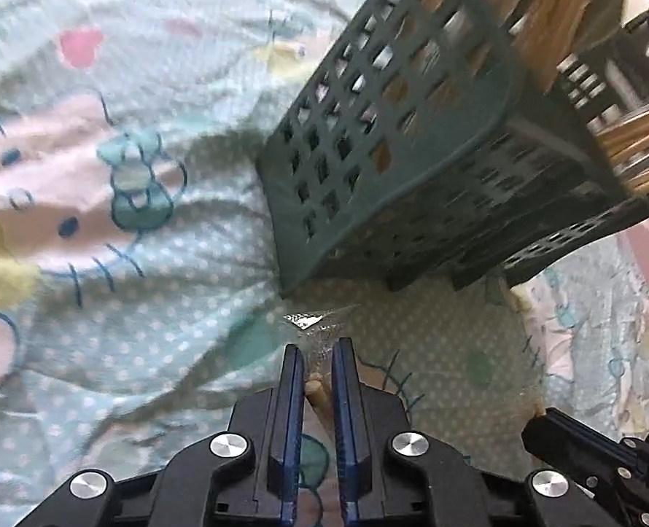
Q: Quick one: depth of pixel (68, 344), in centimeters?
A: around 11.6 cm
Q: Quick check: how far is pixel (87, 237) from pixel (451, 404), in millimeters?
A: around 163 mm
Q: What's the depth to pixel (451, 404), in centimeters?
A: around 19.0 cm
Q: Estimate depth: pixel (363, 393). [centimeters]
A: around 9.8 cm
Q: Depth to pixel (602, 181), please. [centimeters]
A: around 16.3 cm
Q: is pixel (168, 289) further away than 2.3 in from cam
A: yes
